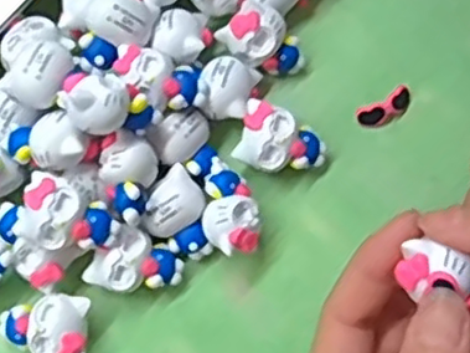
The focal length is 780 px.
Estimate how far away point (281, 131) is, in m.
0.29
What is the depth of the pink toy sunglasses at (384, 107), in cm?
31.2
